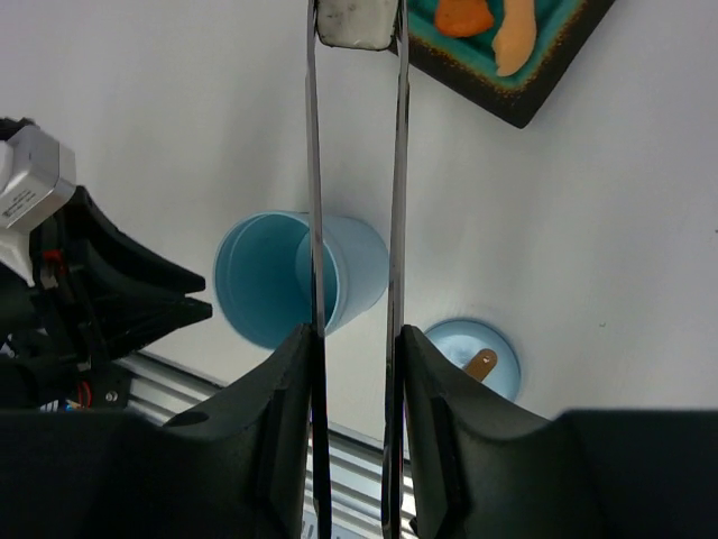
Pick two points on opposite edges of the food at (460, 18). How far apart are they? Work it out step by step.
True span ≈ 5.2 cm
Endpoints: (434, 18), (494, 18)
Span in pixels = 494 - 434 = 60 px
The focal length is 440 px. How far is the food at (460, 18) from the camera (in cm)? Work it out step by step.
Distance from the camera = focal length · true span / span in pixels = 440 · 5.2 / 60 = 38.1 cm
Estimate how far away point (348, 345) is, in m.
0.476
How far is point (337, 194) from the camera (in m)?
0.464
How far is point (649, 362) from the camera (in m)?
0.397
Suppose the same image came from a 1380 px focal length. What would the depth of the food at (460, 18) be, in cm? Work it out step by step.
Distance from the camera = focal length · true span / span in pixels = 1380 · 5.2 / 60 = 119.6 cm
